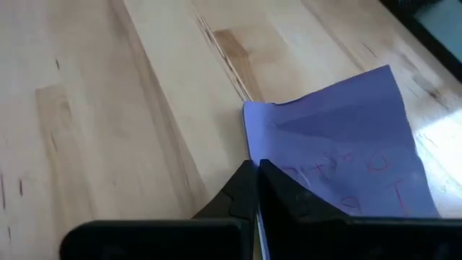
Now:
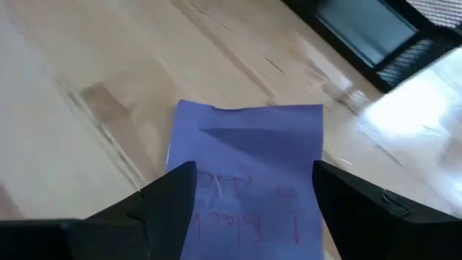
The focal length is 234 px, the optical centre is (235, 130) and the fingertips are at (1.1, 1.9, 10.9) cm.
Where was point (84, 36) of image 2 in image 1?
out of view
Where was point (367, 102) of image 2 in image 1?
[459, 104]
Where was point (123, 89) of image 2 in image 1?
[243, 36]
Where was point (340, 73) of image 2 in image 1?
[432, 71]
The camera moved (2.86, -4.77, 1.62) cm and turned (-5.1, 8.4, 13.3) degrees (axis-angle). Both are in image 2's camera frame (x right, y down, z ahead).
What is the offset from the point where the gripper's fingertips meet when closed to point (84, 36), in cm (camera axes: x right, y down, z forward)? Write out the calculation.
Same point in image 1: out of view, so can't triangulate
Depth by eye ~ 13.2 cm
Right of the camera ~ -8.7 cm
Down from the camera ~ -5.4 cm
Offset = (right, down, depth) - fingertips = (-8.7, -5.4, 13.2) - (1.1, 1.9, 10.9) = (-9.8, -7.3, 2.3) cm
Between the fingers? no
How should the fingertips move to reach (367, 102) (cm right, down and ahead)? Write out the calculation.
Same point in image 1: (459, 104)
Lens distortion: small
Without the rotation = (459, 104) rotated by (5.1, -8.4, -13.3) degrees = (392, 44)
Disparity in y = 44 - 102 = -58 px
Pixels from centre = 44 - 130 = -86 px
Depth = (focal length * move down - pixels from centre * move ahead) / disparity = (234 * (-4.77) - (-86) * 1.62) / (-58) = (-1116.18 - (-139.32)) / (-58) = -976.86 / (-58) = 16.8 cm
Right of the camera = (x - centre x) * depth / focal length = (367 - 235) * 16.8 / 234 = 9.5 cm
Down from the camera = (y - centre y) * depth / focal length = (102 - 130) * 16.8 / 234 = -2.0 cm
Offset = (right, down, depth) - fingertips = (9.5, -2.0, 16.8) - (1.1, 1.9, 10.9) = (8.4, -3.9, 5.9) cm
Between the fingers? no
